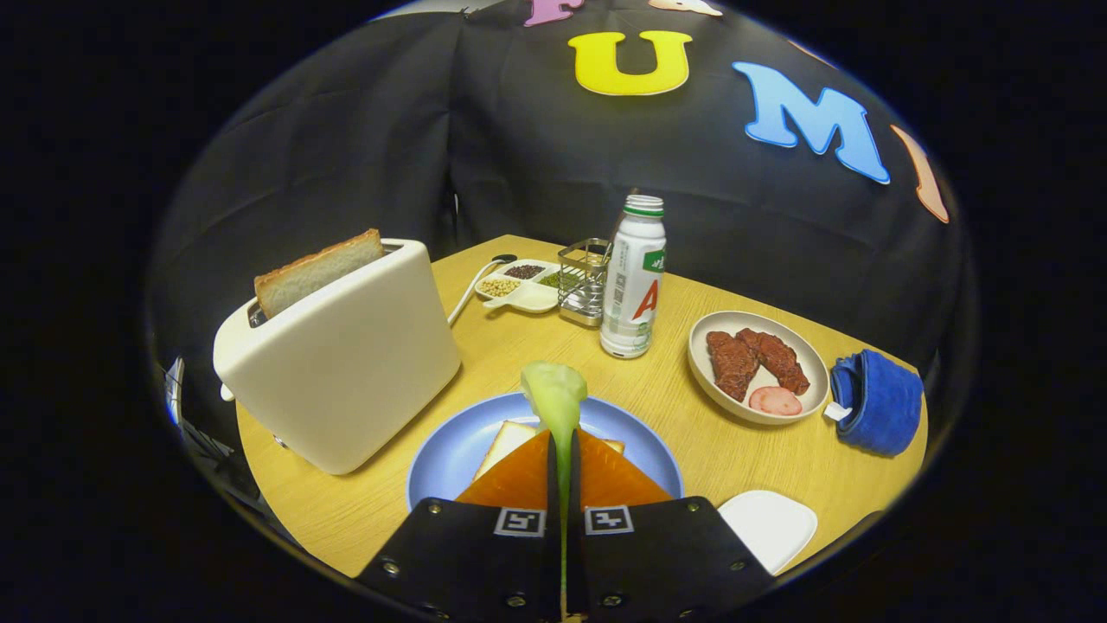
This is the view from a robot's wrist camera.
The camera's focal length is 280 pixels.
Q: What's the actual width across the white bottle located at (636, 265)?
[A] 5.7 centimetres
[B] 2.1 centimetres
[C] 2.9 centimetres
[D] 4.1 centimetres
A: A
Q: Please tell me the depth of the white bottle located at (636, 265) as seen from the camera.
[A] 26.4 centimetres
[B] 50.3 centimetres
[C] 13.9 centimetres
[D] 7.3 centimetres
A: A
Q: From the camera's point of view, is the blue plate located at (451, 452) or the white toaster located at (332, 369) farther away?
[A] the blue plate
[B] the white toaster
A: A
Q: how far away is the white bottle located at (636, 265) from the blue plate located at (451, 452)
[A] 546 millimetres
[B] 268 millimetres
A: B
